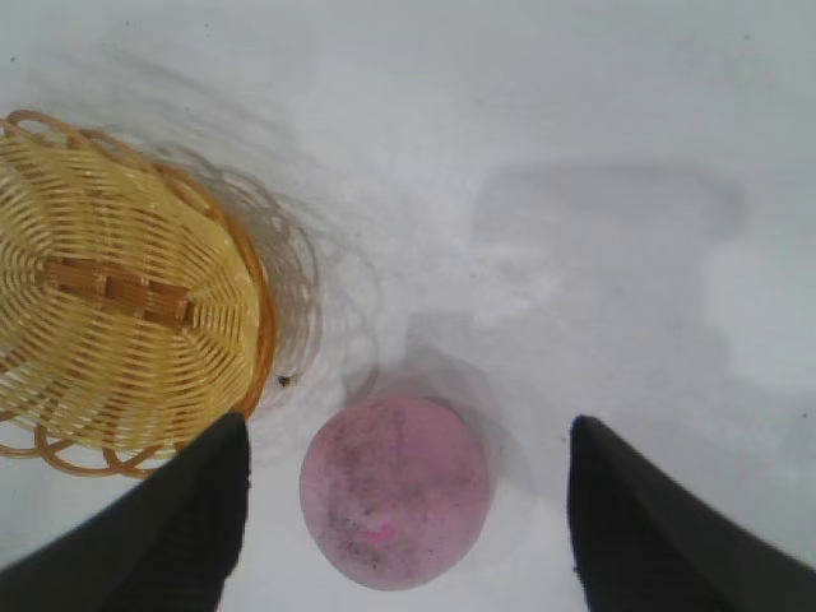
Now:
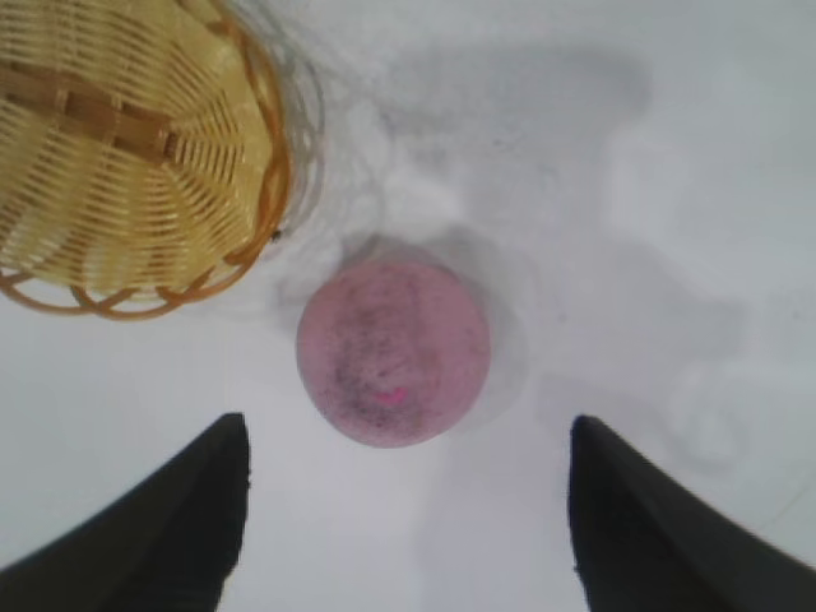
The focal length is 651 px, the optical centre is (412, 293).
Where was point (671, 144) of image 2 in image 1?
[638, 258]
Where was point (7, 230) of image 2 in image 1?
[55, 402]
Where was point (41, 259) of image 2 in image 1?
[81, 426]
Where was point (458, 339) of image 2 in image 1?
[444, 470]
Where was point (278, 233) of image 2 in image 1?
[287, 380]
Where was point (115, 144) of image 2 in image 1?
[145, 317]
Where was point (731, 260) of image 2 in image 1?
[724, 365]
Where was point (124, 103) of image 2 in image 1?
[151, 282]
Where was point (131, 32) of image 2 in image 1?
[152, 223]
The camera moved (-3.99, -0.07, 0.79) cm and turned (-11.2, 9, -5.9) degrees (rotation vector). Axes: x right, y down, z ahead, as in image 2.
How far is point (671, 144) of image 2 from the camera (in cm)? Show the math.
In image 1: (638, 258)
Lens distortion: small
Without the rotation = (638, 258) rotated by (11.2, -9, 5.9) degrees = (542, 150)
Shift in x = 542 - 671 = -129 px
Pixels from centre = 542 - 412 = 130 px
Depth = (focal length * move right - pixels from centre * move ahead) / shift = (651 * (-3.99) - 130 * 0.79) / (-129) = (-2597.49 - 102.7) / (-129) = -2700.19 / (-129) = 20.9 cm
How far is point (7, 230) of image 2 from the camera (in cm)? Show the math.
In image 1: (55, 402)
Lens distortion: small
Without the rotation = (55, 402) rotated by (11.2, -9, 5.9) degrees = (-92, 232)
Shift in x = -92 - 7 = -99 px
Pixels from centre = -92 - 412 = -504 px
Depth = (focal length * move right - pixels from centre * move ahead) / shift = (651 * (-3.99) - (-504) * 0.79) / (-99) = (-2597.49 - (-398.16)) / (-99) = -2199.33 / (-99) = 22.2 cm
